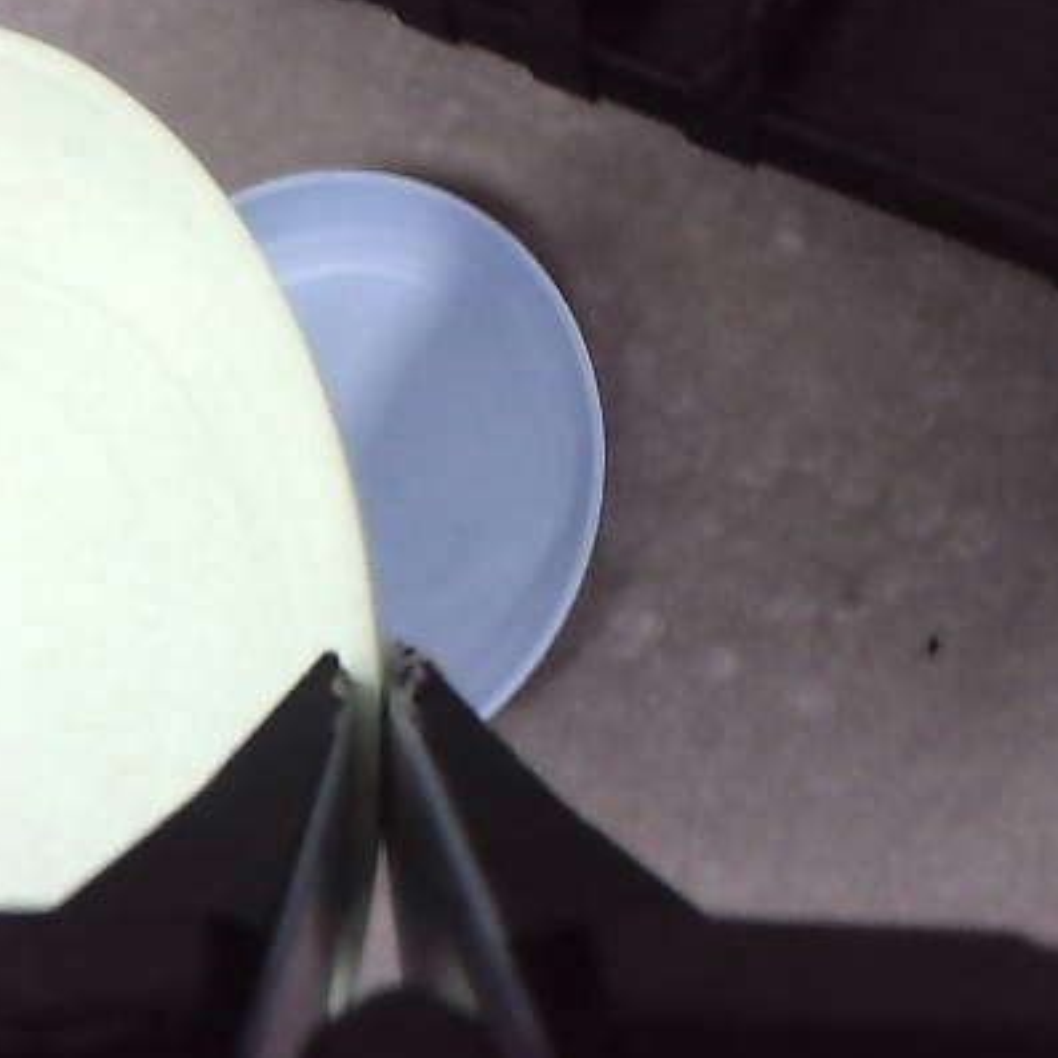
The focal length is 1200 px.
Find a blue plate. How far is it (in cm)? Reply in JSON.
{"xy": [449, 347], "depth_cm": 39.6}
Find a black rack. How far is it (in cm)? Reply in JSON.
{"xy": [939, 17], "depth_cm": 35.3}
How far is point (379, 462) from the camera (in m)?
0.399
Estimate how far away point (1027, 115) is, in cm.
33.8
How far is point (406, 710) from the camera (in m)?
0.114
